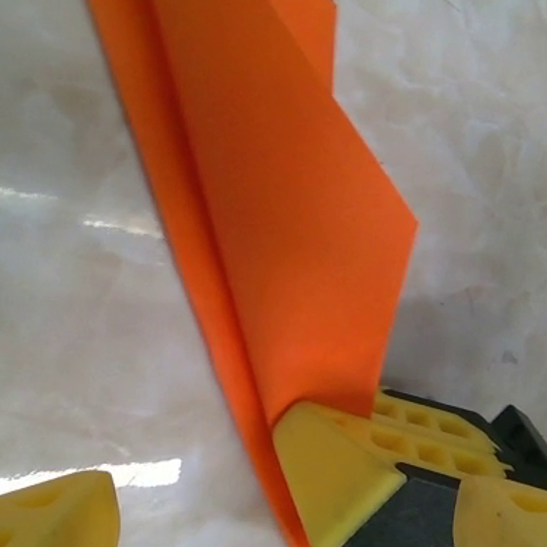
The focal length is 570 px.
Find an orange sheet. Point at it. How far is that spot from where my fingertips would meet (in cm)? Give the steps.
Where the fingertips would meet: at (288, 501), depth ~ 9.4 cm
Orange sheet: at (290, 231), depth ~ 14.3 cm
Ahead = object depth - fingertip depth = 14.3 - 9.4 = 4.9 cm
Right of the fingertips ~ 0.1 cm
Down from the fingertips ~ -5.0 cm
Total distance = sqrt(ahead**2 + right**2 + down**2) = sqrt(4.9**2 + 0.1**2 + (-5.0)**2) = 7.0 cm
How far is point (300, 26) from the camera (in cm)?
15.8
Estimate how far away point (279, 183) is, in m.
0.139
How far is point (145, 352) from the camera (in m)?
0.150
